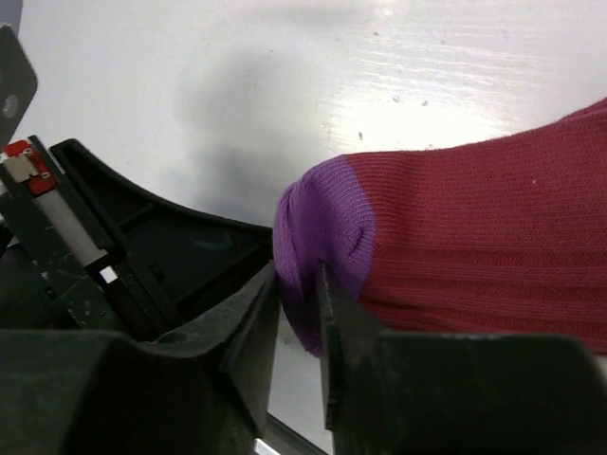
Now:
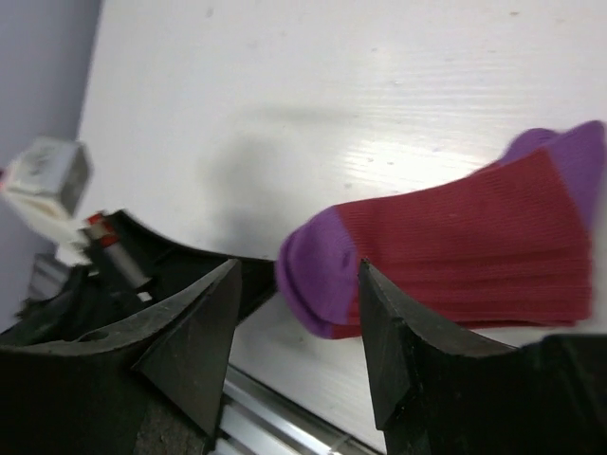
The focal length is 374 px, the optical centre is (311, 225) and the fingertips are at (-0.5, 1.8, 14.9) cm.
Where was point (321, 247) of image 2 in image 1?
[325, 216]
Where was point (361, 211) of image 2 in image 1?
[387, 167]
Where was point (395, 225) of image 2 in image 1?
[437, 192]
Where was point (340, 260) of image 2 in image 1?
[351, 237]
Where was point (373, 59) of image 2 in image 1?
out of view
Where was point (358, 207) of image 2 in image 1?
[382, 160]
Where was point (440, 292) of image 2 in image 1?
[498, 297]
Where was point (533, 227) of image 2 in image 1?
out of view
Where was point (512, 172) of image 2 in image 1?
out of view
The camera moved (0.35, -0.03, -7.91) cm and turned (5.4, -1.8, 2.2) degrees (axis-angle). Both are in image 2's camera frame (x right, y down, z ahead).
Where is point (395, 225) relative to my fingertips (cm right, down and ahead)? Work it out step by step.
Match in image 1: (437, 192)
Lens distortion: small
Without the rotation = (437, 192) rotated by (-5.4, 1.8, -2.2) degrees = (449, 222)
Disparity in x = 449 - 395 = 54 px
Pixels from centre = 449 - 311 = 138 px
Depth = (focal length * move right - pixels from centre * move ahead) / disparity = (374 * 0.35 - 138 * (-7.91)) / 54 = (130.9 - (-1091.58)) / 54 = 1222.48 / 54 = 22.6 cm
Right of the camera = (x - centre x) * depth / focal length = (395 - 311) * 22.6 / 374 = 5.1 cm
Down from the camera = (y - centre y) * depth / focal length = (225 - 225) * 22.6 / 374 = 0.0 cm
From the fingertips = (right, down, depth) - fingertips = (5.1, 0.0, 22.6) - (-0.5, 1.8, 14.9) = (5.6, -1.8, 7.7) cm
If I closed now, would that point be between the fingertips? no
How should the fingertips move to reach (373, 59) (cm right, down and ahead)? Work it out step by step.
Match in image 1: out of view, so can't triangulate
Depth: about 26.6 cm
Right of the camera = (x - centre x) * depth / focal length = (373 - 311) * 26.6 / 374 = 4.4 cm
Down from the camera = (y - centre y) * depth / focal length = (59 - 225) * 26.6 / 374 = -11.8 cm
From the fingertips = (right, down, depth) - fingertips = (4.4, -11.8, 26.6) - (-0.5, 1.8, 14.9) = (4.9, -13.6, 11.7) cm
If I closed now, would that point be between the fingertips? no
